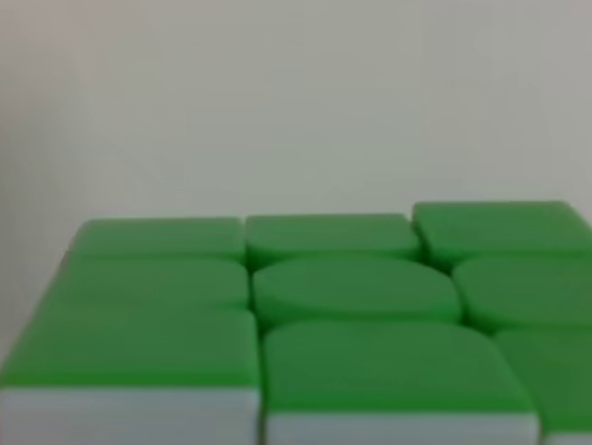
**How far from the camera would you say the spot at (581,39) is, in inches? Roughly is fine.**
9

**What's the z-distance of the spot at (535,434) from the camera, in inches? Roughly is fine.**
3

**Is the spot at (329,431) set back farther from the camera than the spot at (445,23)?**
No.

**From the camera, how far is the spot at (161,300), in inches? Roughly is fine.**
3

